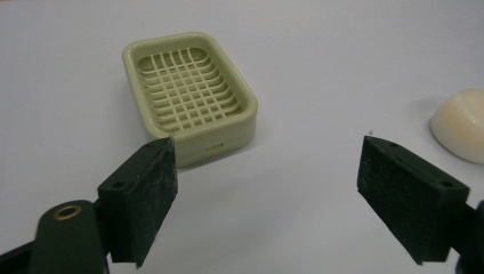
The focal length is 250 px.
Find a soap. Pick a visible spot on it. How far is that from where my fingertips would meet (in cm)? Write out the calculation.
Where the fingertips would meet: at (263, 153), depth ≈ 11.4 cm
Soap: at (459, 128), depth ≈ 20.2 cm
Forward = object depth − fingertip depth = 20.2 − 11.4 = 8.8 cm
Right of the fingertips ≈ 16.9 cm
Down from the fingertips ≈ -1.5 cm
Total distance = √(forward² + right² + down²) = √(8.8² + 16.9² + (-1.5)²) = 19.1 cm
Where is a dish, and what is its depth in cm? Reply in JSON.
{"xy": [191, 94], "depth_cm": 21.1}
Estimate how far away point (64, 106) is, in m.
0.212
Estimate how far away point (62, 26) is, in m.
0.282
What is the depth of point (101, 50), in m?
0.262
